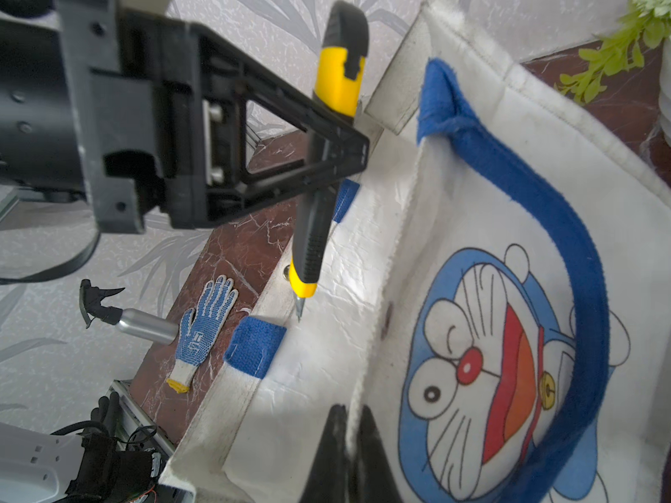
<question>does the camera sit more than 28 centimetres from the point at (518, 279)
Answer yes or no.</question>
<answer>no</answer>
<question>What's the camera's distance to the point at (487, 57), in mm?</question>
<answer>136 millimetres</answer>
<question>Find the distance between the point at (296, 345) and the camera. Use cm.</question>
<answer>24.7 centimetres</answer>
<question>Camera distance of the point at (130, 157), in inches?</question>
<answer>3.8 inches</answer>
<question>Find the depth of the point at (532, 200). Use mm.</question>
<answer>137 millimetres</answer>
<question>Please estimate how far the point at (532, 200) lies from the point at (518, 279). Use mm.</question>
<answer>38 millimetres</answer>
